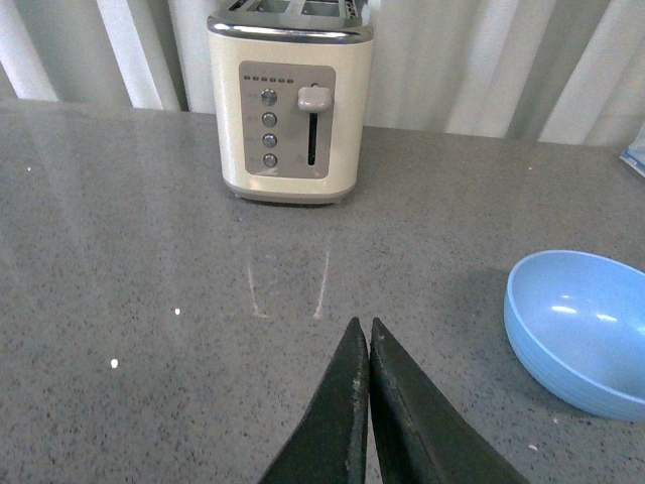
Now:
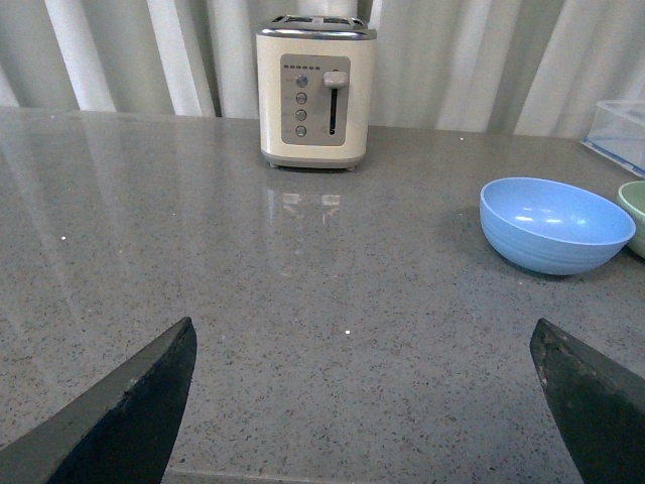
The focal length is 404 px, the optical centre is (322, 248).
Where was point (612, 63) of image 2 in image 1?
out of view
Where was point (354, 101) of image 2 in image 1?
[340, 122]
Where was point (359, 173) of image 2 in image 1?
[347, 209]
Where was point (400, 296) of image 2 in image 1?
hidden
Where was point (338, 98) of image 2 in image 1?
[318, 122]
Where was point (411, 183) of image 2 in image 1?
[412, 224]
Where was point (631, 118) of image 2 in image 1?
out of view
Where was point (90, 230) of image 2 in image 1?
out of view
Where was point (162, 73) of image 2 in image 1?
[114, 55]
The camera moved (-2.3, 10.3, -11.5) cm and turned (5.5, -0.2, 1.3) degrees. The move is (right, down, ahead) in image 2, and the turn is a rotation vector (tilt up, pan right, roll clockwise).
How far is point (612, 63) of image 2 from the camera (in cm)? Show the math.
Match in image 1: out of view, so can't triangulate
Depth by eye ≈ 68.9 cm
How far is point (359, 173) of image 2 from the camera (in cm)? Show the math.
Match in image 1: (347, 209)
Lens distortion: small
Corrected for the turn = (347, 209) rotated by (-5.5, 0.2, -1.3) degrees = (348, 247)
Parallax in y = 247 - 173 = 74 px
Pixels from centre = 247 - 248 = -1 px
Depth = (focal length * move down - pixels from centre * move ahead) / parallax = (404 * 10.3 - (-1) * (-11.5)) / 74 = (4161.2 - 11.5) / 74 = 4149.7 / 74 = 56.1 cm
